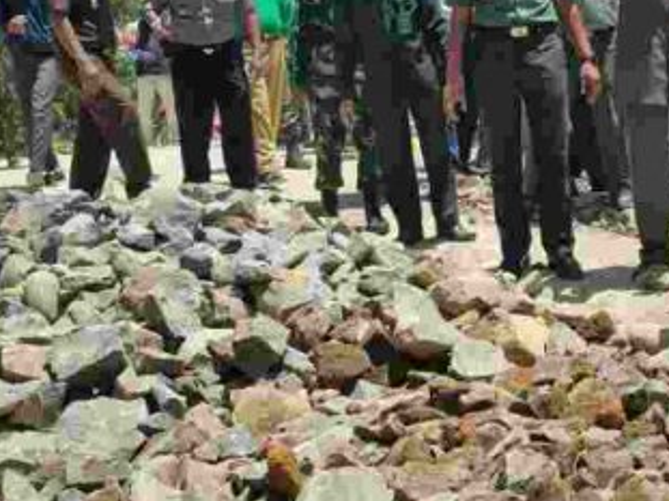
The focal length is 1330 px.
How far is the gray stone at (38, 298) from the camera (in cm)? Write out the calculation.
Edges: (47, 270), (47, 319)
True size ≈ 19.2 cm
Size in pixels = 319 - 270 = 49 px
Distance = focal length · true size / size in pixels = 1330 · 19.2 / 49 = 521.1 cm
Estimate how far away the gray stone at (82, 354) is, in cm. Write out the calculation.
Edges: (47, 360), (127, 360)
True size ≈ 26.2 cm
Size in pixels = 127 - 47 = 80 px
Distance = focal length · true size / size in pixels = 1330 · 26.2 / 80 = 435.6 cm
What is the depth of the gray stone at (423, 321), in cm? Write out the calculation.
Edges: (416, 286), (416, 359)
True size ≈ 25.0 cm
Size in pixels = 359 - 286 = 73 px
Distance = focal length · true size / size in pixels = 1330 · 25.0 / 73 = 455.5 cm
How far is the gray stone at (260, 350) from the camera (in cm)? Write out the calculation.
Edges: (257, 315), (257, 378)
True size ≈ 21.4 cm
Size in pixels = 378 - 315 = 63 px
Distance = focal length · true size / size in pixels = 1330 · 21.4 / 63 = 451.8 cm
